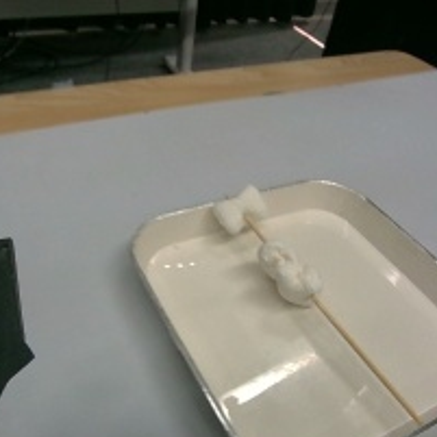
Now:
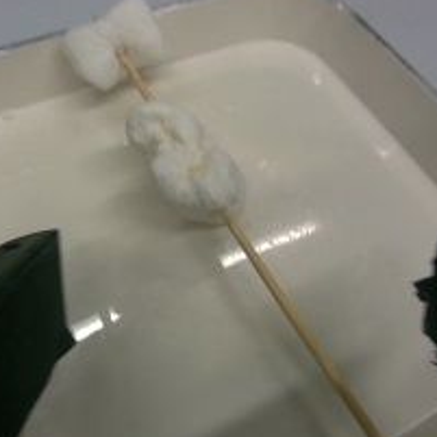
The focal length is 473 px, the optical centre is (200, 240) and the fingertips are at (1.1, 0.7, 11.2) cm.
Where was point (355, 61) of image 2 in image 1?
[369, 224]
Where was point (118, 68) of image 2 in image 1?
[243, 222]
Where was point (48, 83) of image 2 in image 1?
[198, 229]
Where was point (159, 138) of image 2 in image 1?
[278, 258]
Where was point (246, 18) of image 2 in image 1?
[305, 198]
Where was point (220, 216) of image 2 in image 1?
[310, 299]
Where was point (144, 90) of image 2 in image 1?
[260, 234]
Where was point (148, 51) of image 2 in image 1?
[260, 214]
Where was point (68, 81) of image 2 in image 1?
[209, 228]
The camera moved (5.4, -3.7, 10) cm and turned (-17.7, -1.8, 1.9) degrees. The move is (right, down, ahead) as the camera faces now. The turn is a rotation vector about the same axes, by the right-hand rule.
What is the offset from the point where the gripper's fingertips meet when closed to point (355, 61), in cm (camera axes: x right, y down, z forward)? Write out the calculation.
Match in image 1: (369, 224)
Lens distortion: small
With the camera's turn undone = (369, 224) rotated by (17.7, 1.8, -1.9) degrees = (394, 64)
Parallax in x = 394 − 355 = 39 px
Pixels from centre = 394 − 200 = 194 px
Depth = (focal length × move right − pixels from centre × move ahead) ÷ parallax = (473 × 5.4 − 194 × 10) ÷ 39 = (2554.2 − 1940) ÷ 39 = 614.2 ÷ 39 = 15.7 cm
Right of the camera = (x − centre x) × depth ÷ focal length = (355 − 200) × 15.7 ÷ 473 = 5.1 cm
Down from the camera = (y − centre y) × depth ÷ focal length = (61 − 240) × 15.7 ÷ 473 = -5.9 cm
Offset = (right, down, depth) − fingertips = (5.1, -5.9, 15.7) − (1.1, 0.7, 11.2) = (4.0, -6.6, 4.5) cm
Between the fingers? no
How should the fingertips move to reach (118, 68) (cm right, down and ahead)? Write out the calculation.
Match in image 1: (243, 222)
Lens distortion: small
With the camera's turn undone = (243, 222) rotated by (17.7, 1.8, -1.9) degrees = (258, 67)
Parallax in x = 258 − 118 = 140 px
Pixels from centre = 258 − 200 = 58 px
Depth = (focal length × move right − pixels from centre × move ahead) ÷ parallax = (473 × 5.4 − 58 × 10) ÷ 140 = (2554.2 − 580) ÷ 140 = 1974.2 ÷ 140 = 14.1 cm
Right of the camera = (x − centre x) × depth ÷ focal length = (118 − 200) × 14.1 ÷ 473 = -2.4 cm
Down from the camera = (y − centre y) × depth ÷ focal length = (68 − 240) × 14.1 ÷ 473 = -5.1 cm
Offset = (right, down, depth) − fingertips = (-2.4, -5.1, 14.1) − (1.1, 0.7, 11.2) = (-3.5, -5.8, 2.9) cm
Between the fingers? no
